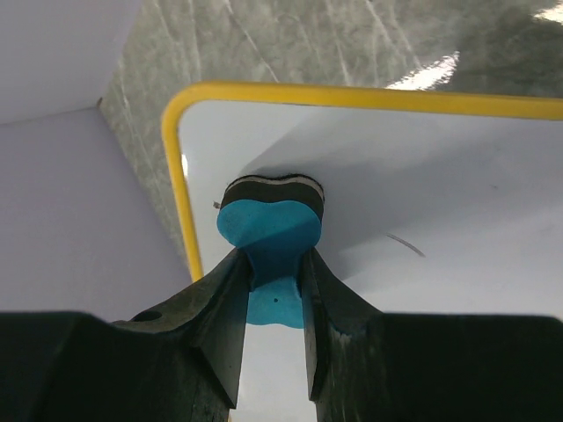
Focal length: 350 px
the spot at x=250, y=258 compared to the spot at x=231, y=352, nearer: spot at x=231, y=352
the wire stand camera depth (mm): can't see any wire stand
